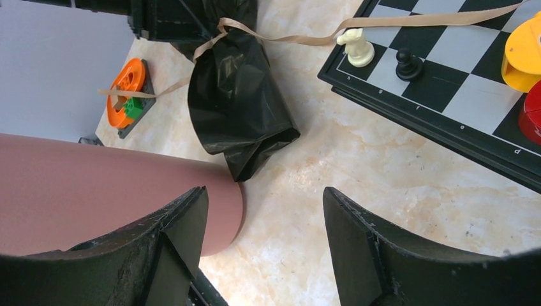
Prompt: If a loop walks image rows from top to bottom, which of the black wrapping at (245,127) or the thin tan ribbon at (464,18) does it hit first?
Response: The thin tan ribbon

Prompt: Nudging the thin tan ribbon at (464,18) so it sits nearer the image's vertical centre line means moving it which way, right or left?
Response: Left

Prompt: Would pushing the thin tan ribbon at (464,18) to the right, as seen from the camera, move it toward the black wrapping at (245,127)?
Response: No

Prompt: If the photo were mistakenly rotated 180 degrees and then flipped left-to-right, which side of centre would the chessboard at (457,105) be on, left or right?
Response: Right

